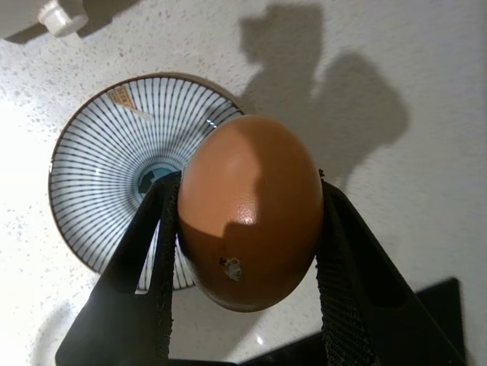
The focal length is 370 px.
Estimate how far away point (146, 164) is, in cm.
29.4
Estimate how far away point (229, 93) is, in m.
0.297
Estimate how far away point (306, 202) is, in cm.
10.3
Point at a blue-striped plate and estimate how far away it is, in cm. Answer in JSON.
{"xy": [112, 167], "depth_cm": 28.8}
